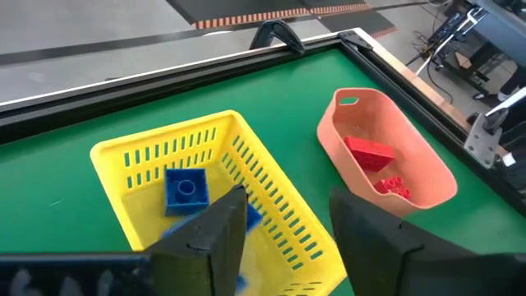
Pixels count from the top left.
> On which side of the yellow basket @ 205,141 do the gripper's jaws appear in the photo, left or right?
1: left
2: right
2
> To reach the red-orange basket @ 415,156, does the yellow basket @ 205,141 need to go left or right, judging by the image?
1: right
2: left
1
